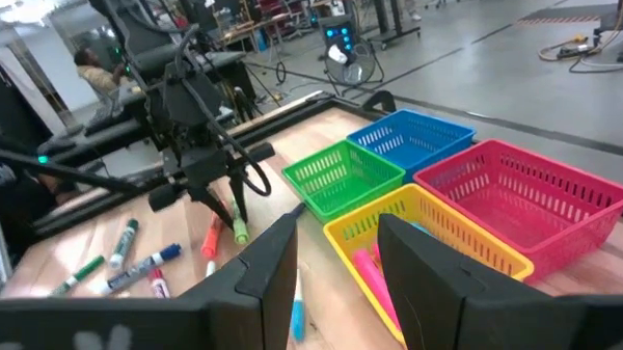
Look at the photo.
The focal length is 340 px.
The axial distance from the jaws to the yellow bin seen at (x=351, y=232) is 21.4 cm.
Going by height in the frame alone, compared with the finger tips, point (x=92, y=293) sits lower.
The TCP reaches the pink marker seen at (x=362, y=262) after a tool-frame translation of 4.8 cm to the right, 15.5 cm down and 19.1 cm forward.
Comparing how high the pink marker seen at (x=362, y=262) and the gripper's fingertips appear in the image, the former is lower.
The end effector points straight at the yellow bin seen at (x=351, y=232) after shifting 3.8 cm to the right and 13.4 cm down.
